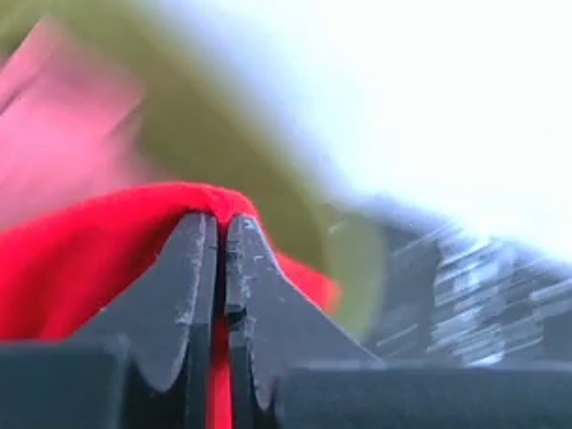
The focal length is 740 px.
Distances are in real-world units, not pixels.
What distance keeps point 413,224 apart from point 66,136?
309mm

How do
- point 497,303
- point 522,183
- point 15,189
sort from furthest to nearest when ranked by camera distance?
point 497,303
point 522,183
point 15,189

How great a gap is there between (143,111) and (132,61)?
3.8 cm

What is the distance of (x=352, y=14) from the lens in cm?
40.7

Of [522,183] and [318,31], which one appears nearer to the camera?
[318,31]

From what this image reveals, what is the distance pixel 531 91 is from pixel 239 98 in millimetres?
179

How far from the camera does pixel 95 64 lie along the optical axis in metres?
0.438

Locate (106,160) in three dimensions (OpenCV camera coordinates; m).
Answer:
(-0.104, -0.031, 0.419)

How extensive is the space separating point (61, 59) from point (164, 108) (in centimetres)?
6.9

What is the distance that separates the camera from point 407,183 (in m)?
0.575

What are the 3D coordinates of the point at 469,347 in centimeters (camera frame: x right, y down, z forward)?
(14.1, 10.1, 59.2)

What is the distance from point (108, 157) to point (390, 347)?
358 mm

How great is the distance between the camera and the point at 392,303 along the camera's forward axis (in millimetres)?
580

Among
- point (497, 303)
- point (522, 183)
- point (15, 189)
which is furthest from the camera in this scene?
point (497, 303)

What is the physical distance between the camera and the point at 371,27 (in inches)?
16.34

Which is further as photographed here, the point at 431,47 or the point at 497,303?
the point at 497,303

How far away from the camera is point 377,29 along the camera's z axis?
0.416 m

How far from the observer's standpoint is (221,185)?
445 mm

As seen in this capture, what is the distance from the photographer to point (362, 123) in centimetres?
50.9

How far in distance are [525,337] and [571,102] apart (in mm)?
236

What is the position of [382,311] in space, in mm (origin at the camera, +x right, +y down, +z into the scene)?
(73, 72, 573)

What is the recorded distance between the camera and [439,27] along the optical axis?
406mm
